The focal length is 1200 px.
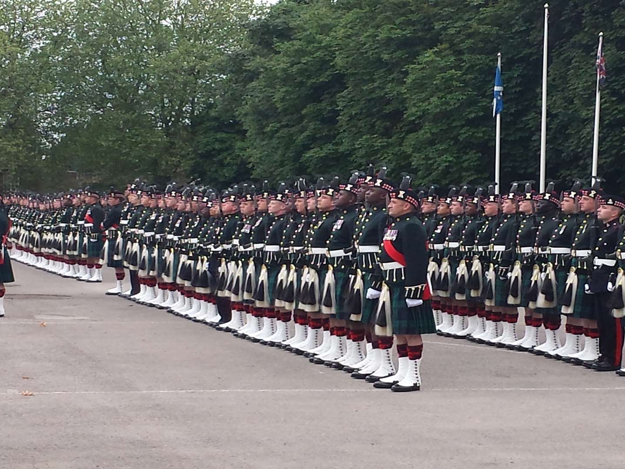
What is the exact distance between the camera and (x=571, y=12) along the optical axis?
36869 mm

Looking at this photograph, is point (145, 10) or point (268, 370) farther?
point (145, 10)

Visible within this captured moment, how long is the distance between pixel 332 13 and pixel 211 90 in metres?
18.0

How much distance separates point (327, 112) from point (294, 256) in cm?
3269

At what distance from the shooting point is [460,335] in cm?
1604

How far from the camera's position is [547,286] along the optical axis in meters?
14.0

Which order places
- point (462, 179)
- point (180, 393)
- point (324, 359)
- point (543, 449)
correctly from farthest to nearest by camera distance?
1. point (462, 179)
2. point (324, 359)
3. point (180, 393)
4. point (543, 449)

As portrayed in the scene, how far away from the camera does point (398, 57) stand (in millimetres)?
41347

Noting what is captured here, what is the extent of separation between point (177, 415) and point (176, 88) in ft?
183

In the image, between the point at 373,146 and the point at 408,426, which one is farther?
the point at 373,146

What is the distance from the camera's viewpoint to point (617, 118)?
117 feet

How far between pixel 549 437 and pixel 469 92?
30454 millimetres

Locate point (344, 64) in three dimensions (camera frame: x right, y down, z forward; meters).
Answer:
(1.17, -6.15, 43.61)

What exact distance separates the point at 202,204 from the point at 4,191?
5186 cm

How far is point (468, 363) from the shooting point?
13.2 metres

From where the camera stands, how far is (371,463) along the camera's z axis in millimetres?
7712

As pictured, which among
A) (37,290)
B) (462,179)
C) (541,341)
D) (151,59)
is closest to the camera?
(541,341)

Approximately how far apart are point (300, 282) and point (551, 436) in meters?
5.63

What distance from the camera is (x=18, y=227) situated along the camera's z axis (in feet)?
120

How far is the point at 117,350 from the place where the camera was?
13805mm

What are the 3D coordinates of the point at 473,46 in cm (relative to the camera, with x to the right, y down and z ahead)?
(519, -604, 3881)

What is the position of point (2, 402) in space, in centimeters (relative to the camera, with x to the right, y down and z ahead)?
(-256, 139, 993)

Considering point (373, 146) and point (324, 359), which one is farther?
point (373, 146)
